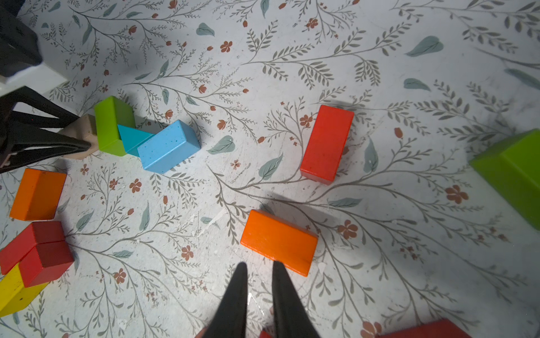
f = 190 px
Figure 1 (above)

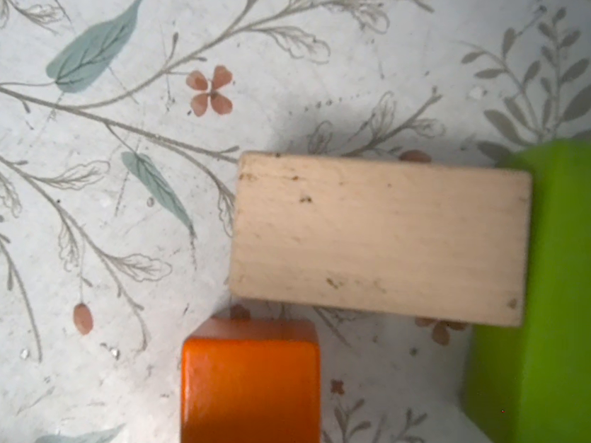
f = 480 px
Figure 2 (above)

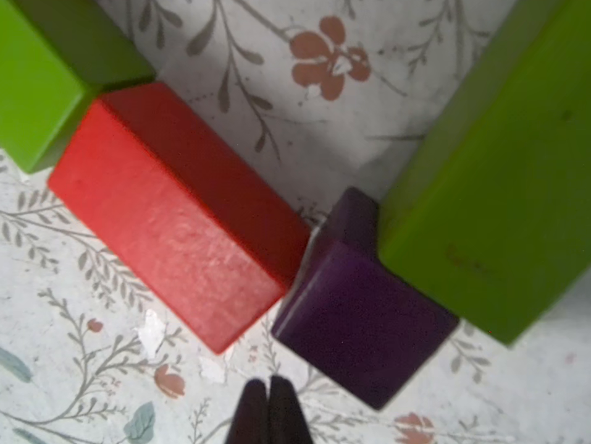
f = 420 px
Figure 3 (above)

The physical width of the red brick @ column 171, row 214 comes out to 0.037 meters.
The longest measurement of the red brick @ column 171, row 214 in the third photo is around 0.057 meters.
